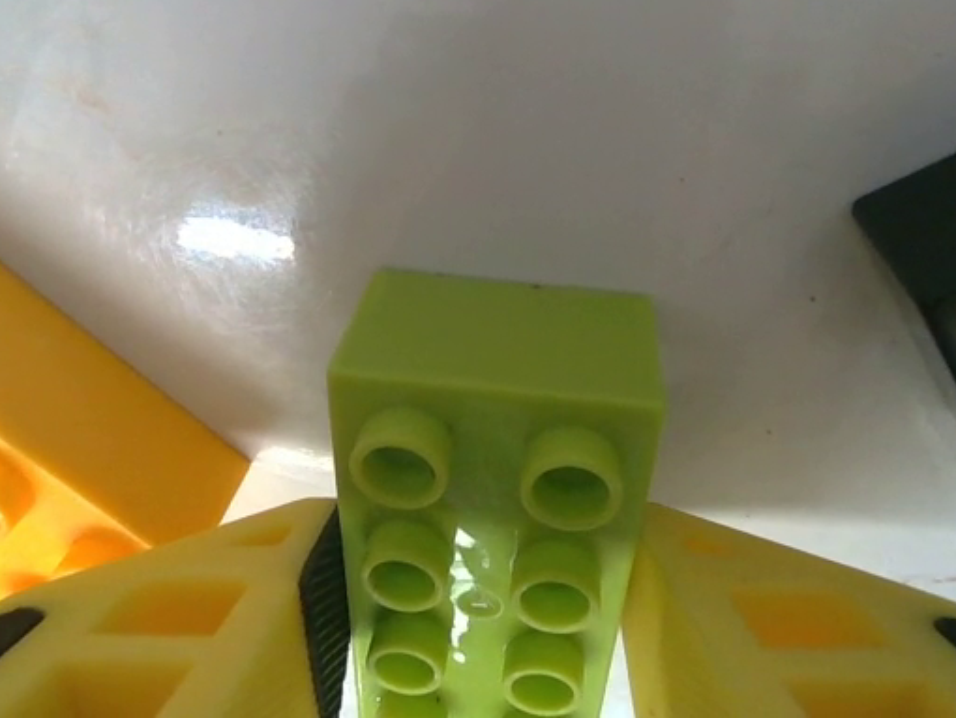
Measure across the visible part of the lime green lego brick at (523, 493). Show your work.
Physical size ≈ 3.2 cm
Endpoints: (338, 493), (645, 493)
Size in pixels = 645 - 338 = 307 px
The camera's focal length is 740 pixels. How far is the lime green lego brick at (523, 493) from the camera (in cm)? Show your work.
Distance from the camera = focal length * physical size / size in pixels = 740 * 3.2 / 307 = 7.7 cm
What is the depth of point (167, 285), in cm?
9.1
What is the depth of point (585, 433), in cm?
7.1
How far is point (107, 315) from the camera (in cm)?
9.5
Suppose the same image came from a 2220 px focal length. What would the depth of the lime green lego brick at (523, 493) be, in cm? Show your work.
Distance from the camera = focal length * physical size / size in pixels = 2220 * 3.2 / 307 = 23.1 cm
